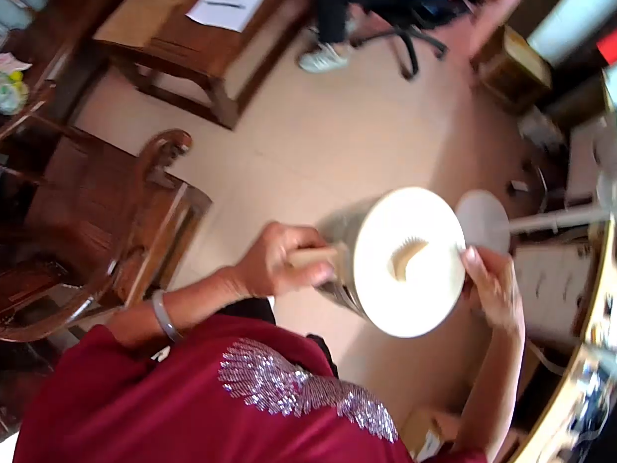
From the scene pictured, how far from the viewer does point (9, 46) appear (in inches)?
31.17

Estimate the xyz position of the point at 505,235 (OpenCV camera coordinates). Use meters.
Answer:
(1.075, 0.021, 1.394)

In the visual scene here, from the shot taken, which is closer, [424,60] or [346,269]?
[346,269]

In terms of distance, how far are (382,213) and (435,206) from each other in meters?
0.075

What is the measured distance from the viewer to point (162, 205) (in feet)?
2.760

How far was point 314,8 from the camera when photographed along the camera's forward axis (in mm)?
1158

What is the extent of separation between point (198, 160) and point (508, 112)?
1737mm

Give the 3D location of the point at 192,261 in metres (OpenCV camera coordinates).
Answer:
(-0.485, 0.129, 1.212)

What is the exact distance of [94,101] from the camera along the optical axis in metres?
1.237

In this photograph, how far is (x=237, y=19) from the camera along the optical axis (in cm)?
83.3

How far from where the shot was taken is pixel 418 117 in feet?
4.651

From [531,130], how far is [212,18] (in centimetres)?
178.5

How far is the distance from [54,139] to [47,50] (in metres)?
0.693

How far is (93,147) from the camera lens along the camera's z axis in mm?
895

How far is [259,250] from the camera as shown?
0.304m

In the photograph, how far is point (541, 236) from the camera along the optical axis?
1279 mm

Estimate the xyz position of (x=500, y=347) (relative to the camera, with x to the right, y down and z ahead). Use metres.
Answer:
(0.234, 0.133, 0.289)

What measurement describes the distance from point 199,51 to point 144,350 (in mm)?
969

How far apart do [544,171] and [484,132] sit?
1.536ft
